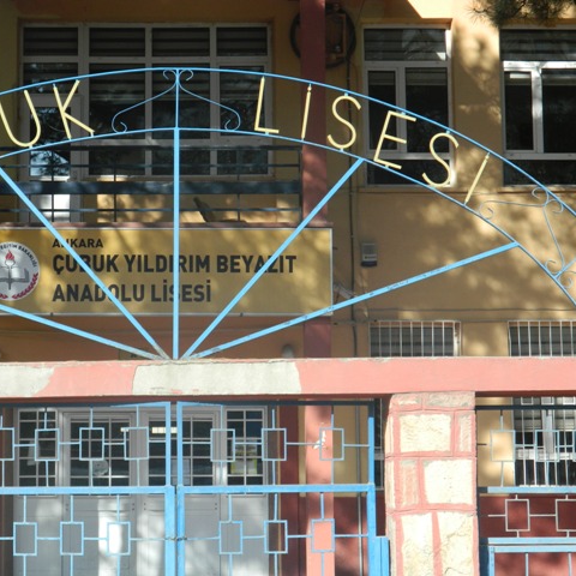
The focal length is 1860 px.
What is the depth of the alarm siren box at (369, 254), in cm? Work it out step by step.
Edge pixels: (369, 241), (369, 267)
Actual size ≈ 31.9 cm
Size in pixels = 267 - 241 = 26 px
Distance from the camera = focal length × actual size / size in pixels = 1860 × 31.9 / 26 = 2282.1 cm
